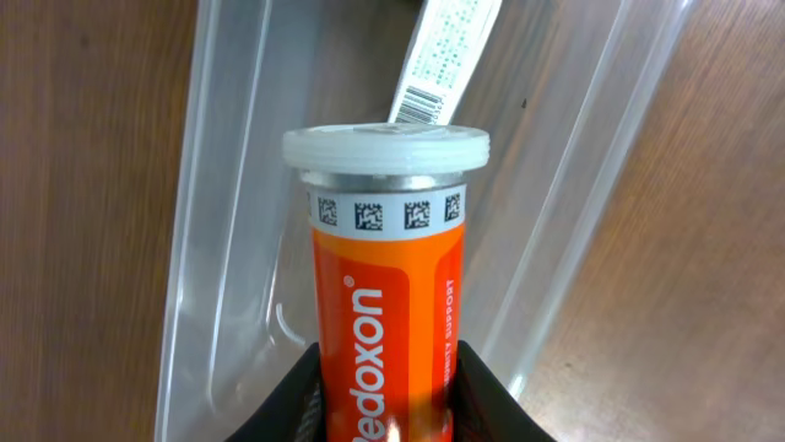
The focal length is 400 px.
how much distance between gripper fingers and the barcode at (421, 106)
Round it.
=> 4 inches.
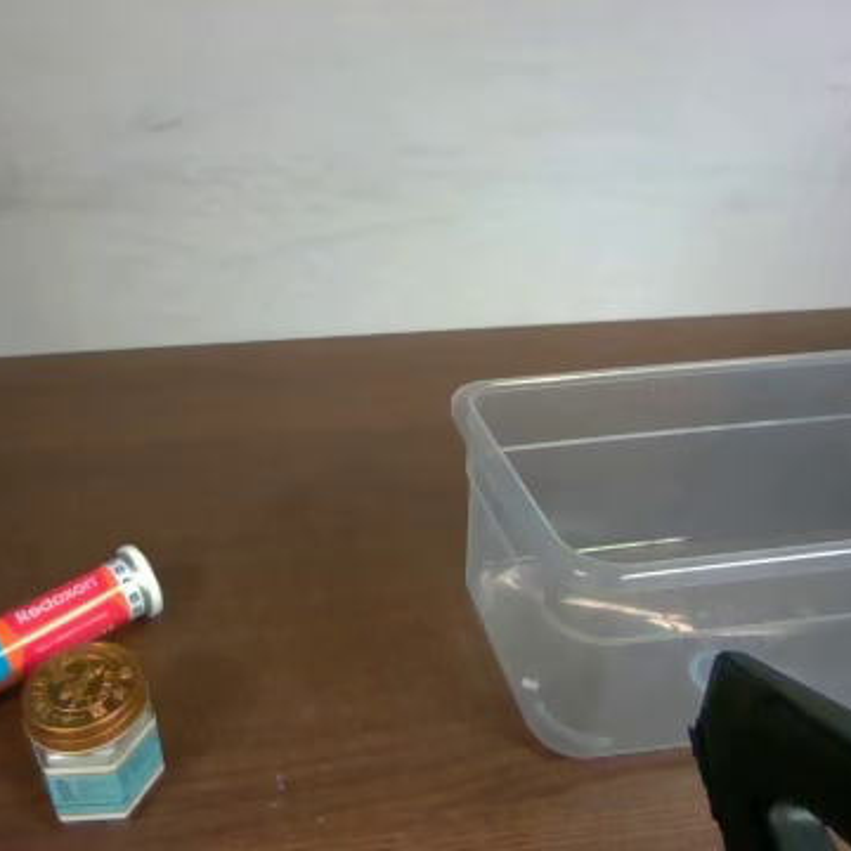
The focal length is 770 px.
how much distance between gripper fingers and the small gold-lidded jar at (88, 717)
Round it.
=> 7 inches.
